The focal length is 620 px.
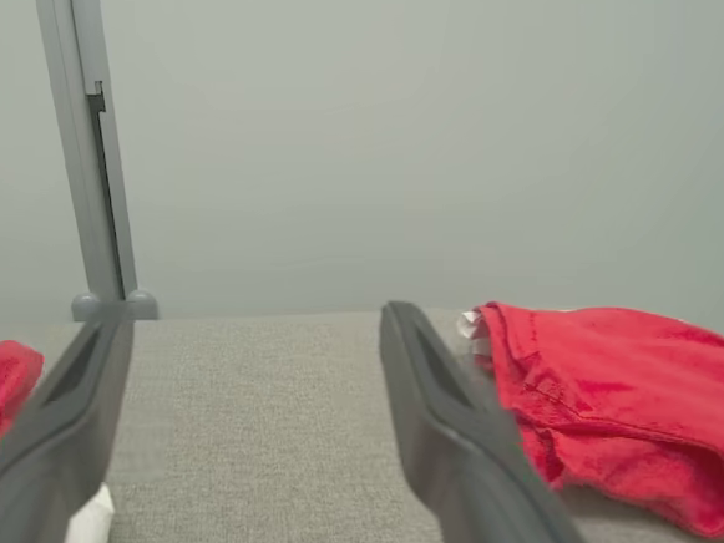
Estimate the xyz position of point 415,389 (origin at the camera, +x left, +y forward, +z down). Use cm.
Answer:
(-0.7, 8.8, 1.6)

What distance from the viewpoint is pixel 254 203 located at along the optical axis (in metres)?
0.73

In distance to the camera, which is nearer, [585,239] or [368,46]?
[368,46]

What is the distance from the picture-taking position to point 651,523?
280 mm

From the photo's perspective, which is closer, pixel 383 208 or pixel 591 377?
pixel 591 377

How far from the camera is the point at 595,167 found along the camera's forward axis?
77.2 cm

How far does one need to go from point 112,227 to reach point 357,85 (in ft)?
1.12

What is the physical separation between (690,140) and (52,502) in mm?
832

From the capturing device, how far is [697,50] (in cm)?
73.0

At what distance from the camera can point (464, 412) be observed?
8.4 centimetres

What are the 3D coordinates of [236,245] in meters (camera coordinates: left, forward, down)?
(0.155, 0.745, -0.031)

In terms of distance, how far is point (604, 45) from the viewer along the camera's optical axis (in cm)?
71.4

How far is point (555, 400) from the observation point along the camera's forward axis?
0.29 metres

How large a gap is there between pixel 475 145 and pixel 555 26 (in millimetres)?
145

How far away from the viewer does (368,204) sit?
2.456 feet

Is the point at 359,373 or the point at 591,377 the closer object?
the point at 591,377

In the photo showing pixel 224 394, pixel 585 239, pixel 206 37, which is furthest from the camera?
pixel 585 239

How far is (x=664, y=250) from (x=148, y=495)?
740 millimetres

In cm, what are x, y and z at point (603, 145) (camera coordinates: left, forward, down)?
(-27.1, 76.1, -14.5)

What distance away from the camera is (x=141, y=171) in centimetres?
69.0

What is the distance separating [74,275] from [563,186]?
605mm

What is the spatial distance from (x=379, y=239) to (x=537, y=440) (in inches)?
19.61

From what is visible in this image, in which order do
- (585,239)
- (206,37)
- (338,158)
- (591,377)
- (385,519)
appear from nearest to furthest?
(385,519), (591,377), (206,37), (338,158), (585,239)
